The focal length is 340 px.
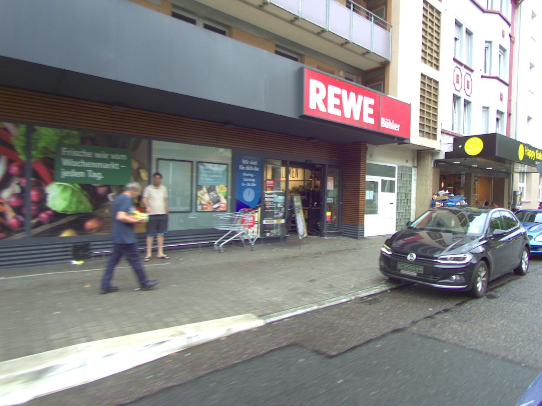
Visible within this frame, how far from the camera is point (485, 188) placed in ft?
66.2

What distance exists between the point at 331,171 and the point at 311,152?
71.0 inches

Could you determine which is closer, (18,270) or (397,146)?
(18,270)

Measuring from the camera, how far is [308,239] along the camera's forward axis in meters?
10.7

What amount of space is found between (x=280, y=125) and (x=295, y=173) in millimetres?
4649

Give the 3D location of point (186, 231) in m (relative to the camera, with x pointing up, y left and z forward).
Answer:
(-0.68, 2.06, 8.36)

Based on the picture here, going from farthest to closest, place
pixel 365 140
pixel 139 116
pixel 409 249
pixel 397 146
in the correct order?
pixel 397 146, pixel 365 140, pixel 139 116, pixel 409 249

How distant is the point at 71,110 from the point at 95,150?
33.4 inches

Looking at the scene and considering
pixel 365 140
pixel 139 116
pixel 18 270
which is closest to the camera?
pixel 18 270

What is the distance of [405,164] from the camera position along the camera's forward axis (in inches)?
516

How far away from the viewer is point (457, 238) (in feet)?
18.3

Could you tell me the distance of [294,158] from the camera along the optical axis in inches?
407

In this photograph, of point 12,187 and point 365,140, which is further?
point 365,140

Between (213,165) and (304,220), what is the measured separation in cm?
307

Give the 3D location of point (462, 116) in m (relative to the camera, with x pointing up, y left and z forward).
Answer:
(3.84, -8.85, 15.08)

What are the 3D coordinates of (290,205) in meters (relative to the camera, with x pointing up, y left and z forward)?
(-0.07, -0.53, 9.17)

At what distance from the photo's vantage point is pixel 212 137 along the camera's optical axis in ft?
28.4

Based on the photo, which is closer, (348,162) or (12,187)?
(12,187)

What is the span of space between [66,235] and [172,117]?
331 centimetres

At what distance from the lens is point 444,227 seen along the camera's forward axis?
6327mm

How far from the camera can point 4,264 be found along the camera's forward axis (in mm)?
6363

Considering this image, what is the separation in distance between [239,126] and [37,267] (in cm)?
539

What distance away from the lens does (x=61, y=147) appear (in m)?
6.81
